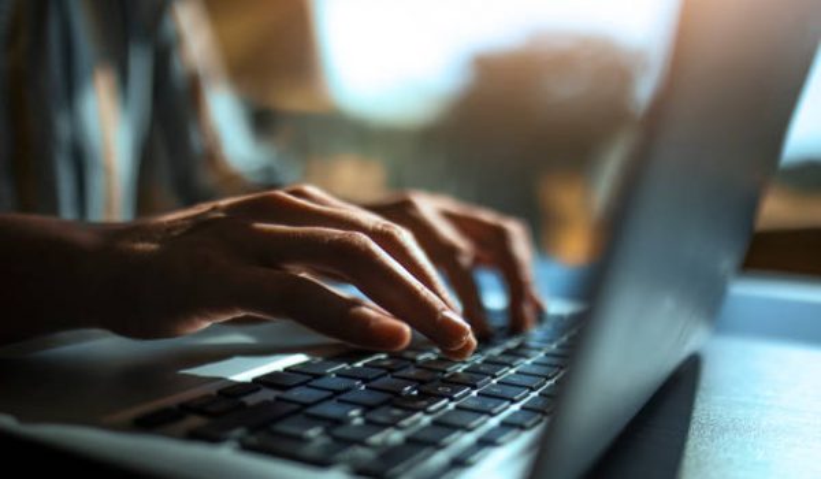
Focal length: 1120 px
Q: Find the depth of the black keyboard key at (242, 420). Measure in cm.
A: 36.7 centimetres
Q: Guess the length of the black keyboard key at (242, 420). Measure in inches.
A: 1.4 inches
